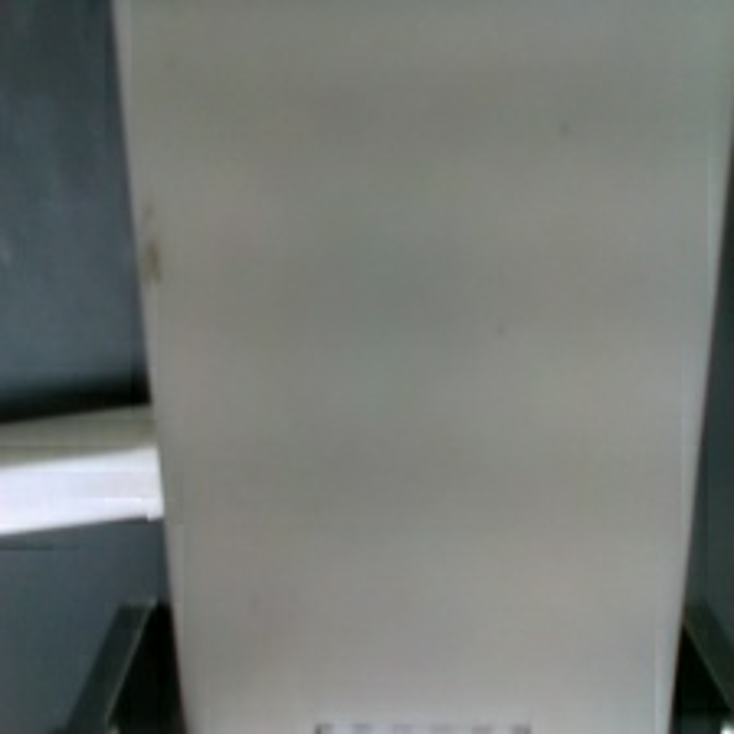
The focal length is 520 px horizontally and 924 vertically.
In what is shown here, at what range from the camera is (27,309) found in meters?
0.259

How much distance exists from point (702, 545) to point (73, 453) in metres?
0.346

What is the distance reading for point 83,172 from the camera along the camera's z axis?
0.801 feet

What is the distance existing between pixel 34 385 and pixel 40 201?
0.056 meters

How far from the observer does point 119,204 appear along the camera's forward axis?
0.814 feet

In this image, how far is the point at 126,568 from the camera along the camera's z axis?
29.3 cm

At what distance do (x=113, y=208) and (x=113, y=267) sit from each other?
0.66 inches

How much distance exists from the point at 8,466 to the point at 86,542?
0.044 m

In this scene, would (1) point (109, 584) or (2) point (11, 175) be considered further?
(1) point (109, 584)

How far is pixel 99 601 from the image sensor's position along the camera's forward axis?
11.70 inches

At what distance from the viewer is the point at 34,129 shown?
0.786 feet

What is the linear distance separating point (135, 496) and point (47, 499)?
46 millimetres

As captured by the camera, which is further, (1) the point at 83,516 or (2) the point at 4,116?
(1) the point at 83,516

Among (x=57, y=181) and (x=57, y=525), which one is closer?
(x=57, y=181)

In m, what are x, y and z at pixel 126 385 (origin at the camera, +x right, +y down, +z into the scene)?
(-0.127, 0.007, 0.269)

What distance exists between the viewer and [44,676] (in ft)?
1.012

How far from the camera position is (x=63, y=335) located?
262mm

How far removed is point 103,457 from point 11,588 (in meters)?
0.084

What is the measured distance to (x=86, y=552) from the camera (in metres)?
0.290

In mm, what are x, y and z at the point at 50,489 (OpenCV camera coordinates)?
(-167, 38, 270)

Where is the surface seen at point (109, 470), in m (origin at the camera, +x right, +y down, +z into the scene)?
(-0.135, 0.032, 0.268)
